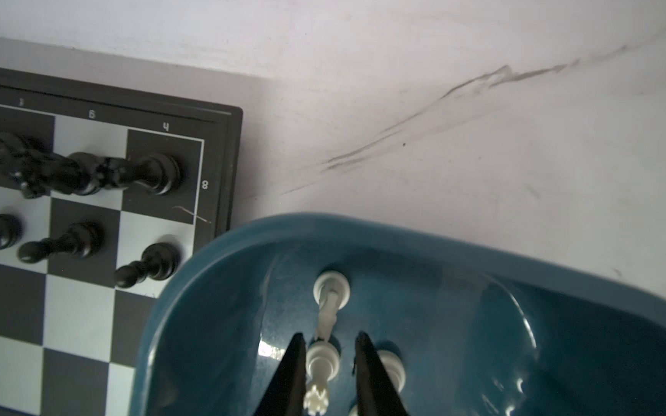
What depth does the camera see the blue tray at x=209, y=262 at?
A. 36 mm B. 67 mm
B.

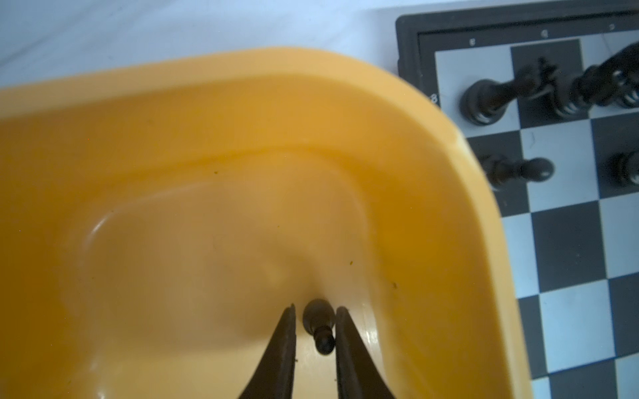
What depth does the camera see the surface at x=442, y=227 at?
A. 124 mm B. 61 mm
B.

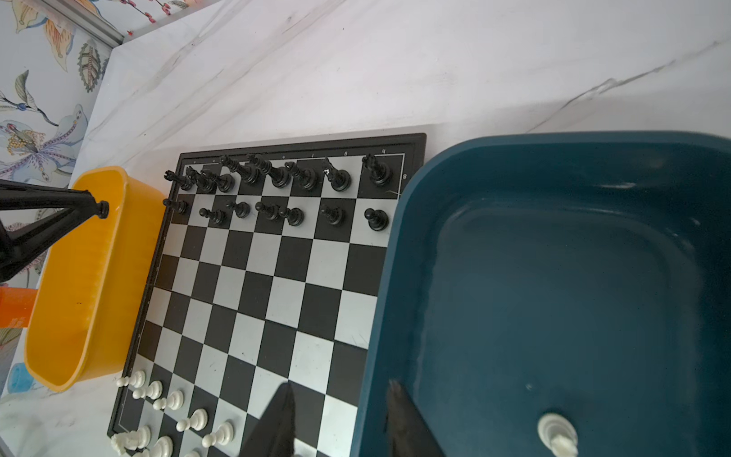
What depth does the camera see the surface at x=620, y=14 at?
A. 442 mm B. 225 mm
B.

